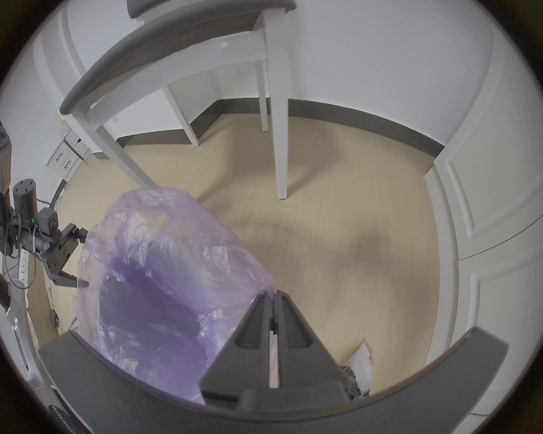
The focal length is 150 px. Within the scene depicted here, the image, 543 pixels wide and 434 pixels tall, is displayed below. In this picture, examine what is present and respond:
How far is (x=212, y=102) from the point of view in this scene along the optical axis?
60.4cm

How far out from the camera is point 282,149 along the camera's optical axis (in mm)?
276

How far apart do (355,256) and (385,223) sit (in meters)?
0.151

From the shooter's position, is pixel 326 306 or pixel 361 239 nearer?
pixel 326 306

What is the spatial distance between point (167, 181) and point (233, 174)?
301mm

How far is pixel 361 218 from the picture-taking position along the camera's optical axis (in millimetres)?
387

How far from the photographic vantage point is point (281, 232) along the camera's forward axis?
393 mm

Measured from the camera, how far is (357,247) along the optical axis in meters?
0.354

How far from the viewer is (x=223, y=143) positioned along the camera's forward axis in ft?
1.911

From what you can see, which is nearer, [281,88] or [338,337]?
[281,88]

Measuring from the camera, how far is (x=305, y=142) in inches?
21.35

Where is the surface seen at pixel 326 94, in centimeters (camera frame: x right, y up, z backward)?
(23.9, 53.5, -49.4)

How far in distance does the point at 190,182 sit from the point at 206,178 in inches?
2.67

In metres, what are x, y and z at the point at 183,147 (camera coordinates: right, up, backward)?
(-0.434, 0.347, -0.613)

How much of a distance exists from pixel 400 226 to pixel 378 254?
0.135m

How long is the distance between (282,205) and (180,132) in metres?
0.586

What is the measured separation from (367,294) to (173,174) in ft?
2.607

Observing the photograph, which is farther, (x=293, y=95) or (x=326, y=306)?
(x=293, y=95)

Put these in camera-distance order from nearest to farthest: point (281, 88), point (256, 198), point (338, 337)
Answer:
point (281, 88) < point (338, 337) < point (256, 198)

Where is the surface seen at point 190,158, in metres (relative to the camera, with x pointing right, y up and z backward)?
(-0.357, 0.263, -0.568)

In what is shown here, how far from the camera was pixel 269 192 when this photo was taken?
1.480 ft

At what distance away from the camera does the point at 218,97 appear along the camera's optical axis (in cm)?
61.5

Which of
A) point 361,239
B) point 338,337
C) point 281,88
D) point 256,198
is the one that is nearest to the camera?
point 281,88
